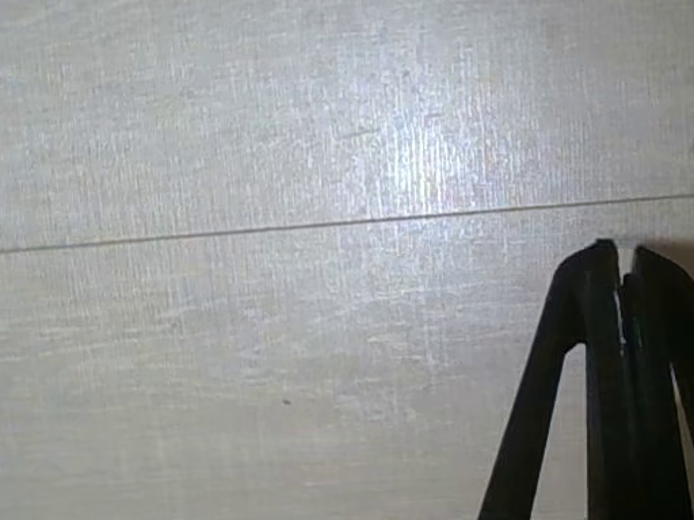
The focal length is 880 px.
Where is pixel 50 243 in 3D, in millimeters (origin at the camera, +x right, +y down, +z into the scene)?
(-170, -9, 576)

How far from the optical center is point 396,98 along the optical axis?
51.6 cm

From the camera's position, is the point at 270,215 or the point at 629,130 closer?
the point at 629,130

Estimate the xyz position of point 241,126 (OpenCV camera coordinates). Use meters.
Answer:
(-0.057, -0.077, 0.539)

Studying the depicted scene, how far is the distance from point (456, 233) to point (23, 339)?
0.273 m

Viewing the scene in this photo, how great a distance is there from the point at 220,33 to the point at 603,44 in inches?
8.59

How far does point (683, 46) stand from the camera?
47.5cm

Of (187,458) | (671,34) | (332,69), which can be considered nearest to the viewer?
(671,34)

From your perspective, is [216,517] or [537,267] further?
[216,517]

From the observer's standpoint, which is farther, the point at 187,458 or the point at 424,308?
the point at 187,458

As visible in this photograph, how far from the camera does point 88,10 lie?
0.553 meters

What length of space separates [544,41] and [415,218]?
12.5cm

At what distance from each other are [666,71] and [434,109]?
0.134 meters

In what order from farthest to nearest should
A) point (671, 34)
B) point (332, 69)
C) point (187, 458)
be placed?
point (187, 458) → point (332, 69) → point (671, 34)

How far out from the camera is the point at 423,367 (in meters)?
0.529

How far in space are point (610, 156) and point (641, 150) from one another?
0.060ft

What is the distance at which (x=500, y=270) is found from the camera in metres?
0.512

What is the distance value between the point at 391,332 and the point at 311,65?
0.160 meters

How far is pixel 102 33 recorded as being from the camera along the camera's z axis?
0.553 m

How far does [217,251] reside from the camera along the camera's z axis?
0.551 meters

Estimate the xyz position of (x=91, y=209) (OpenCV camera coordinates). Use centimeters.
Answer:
(-14.5, -2.9, 56.7)

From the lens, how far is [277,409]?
1.816 ft

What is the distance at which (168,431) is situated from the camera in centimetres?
57.2
